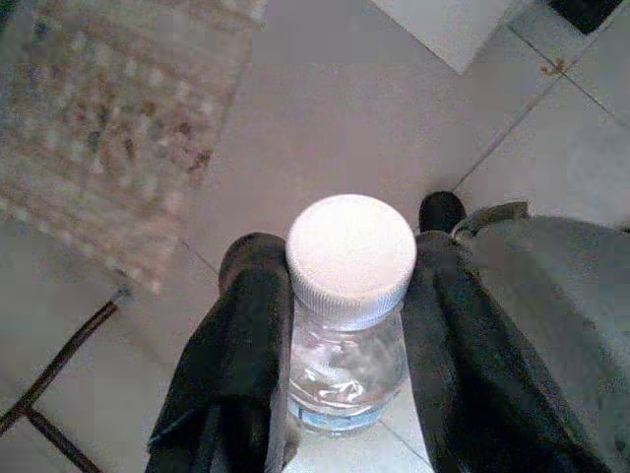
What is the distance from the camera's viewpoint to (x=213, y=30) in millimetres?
664

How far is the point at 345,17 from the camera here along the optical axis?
617 mm

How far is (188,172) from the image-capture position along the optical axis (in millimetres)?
708

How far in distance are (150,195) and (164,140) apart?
0.104 metres

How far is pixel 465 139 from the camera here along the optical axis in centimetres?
60.4

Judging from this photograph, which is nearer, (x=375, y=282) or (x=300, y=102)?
(x=375, y=282)

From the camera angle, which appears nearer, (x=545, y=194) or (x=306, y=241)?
(x=306, y=241)

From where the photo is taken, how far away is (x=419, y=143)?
2.023 ft

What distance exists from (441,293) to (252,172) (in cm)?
63.4

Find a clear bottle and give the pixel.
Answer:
(346,326)

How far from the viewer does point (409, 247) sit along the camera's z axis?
3.44 inches

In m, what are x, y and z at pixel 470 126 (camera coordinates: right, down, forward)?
(0.227, -0.163, 0.600)

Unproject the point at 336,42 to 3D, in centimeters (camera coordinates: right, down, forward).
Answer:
(2.7, -30.0, 62.5)

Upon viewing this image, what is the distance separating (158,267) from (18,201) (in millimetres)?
320

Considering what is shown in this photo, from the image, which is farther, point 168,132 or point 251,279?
point 168,132

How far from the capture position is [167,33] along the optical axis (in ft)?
2.231

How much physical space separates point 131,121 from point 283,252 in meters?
0.737

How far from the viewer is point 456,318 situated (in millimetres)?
68
